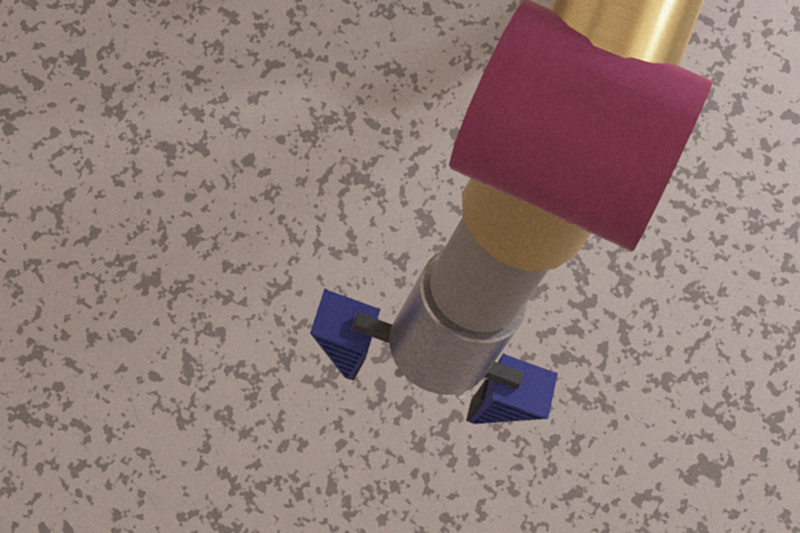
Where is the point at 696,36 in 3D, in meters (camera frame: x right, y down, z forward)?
(0.249, -0.194, 1.315)

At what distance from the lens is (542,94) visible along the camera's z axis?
0.618 meters

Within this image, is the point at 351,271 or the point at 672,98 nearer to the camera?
the point at 672,98

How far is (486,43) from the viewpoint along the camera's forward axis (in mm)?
1313

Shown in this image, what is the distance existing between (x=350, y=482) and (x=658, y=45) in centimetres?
66.0

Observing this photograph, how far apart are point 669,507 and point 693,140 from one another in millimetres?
304

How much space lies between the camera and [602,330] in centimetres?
125.4

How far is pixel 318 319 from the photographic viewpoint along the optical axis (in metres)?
0.817

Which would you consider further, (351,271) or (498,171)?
(351,271)

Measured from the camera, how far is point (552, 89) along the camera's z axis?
619 millimetres

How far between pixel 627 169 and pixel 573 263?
65.4cm

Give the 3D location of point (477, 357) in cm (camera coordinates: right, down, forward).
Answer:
(3.8, 4.5, 77.3)

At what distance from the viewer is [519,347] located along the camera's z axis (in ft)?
4.104

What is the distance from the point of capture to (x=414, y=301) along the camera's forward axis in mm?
774

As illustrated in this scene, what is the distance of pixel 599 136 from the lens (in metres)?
0.617

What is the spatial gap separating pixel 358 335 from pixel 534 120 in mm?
232

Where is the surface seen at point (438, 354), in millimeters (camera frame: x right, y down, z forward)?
(19, 44, 775)

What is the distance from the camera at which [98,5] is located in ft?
4.332

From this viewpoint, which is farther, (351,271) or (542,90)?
(351,271)

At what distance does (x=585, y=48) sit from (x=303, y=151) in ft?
2.230
